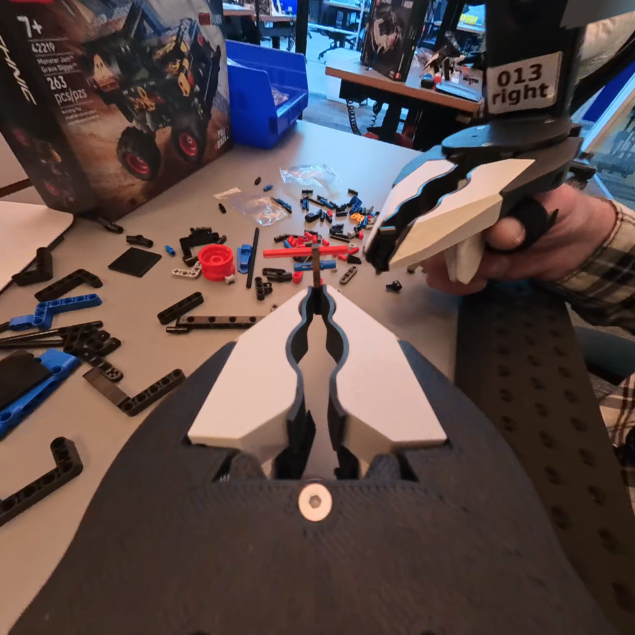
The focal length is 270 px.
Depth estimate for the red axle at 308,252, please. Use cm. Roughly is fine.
Roughly 15 cm

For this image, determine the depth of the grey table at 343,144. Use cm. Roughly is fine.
Roughly 51 cm

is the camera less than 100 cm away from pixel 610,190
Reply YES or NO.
NO

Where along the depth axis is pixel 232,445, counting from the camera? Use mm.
Roughly 63 mm

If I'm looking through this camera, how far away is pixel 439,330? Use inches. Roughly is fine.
Roughly 10 in

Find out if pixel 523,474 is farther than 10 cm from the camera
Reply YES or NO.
NO

